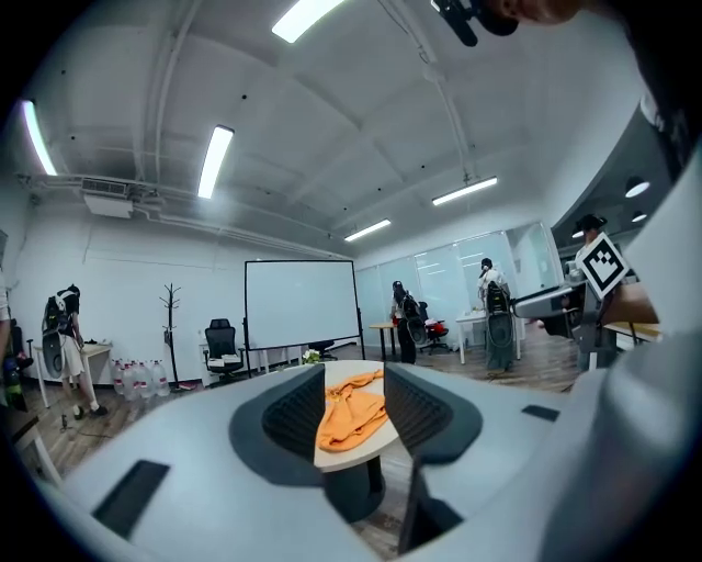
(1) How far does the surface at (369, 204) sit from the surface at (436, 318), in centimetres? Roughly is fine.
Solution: 311 cm
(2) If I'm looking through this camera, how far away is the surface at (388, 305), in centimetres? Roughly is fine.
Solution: 427 cm
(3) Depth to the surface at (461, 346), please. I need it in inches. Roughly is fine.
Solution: 90 in
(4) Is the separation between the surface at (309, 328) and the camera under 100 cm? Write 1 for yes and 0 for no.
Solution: 0
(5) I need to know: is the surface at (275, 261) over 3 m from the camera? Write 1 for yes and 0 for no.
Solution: 0
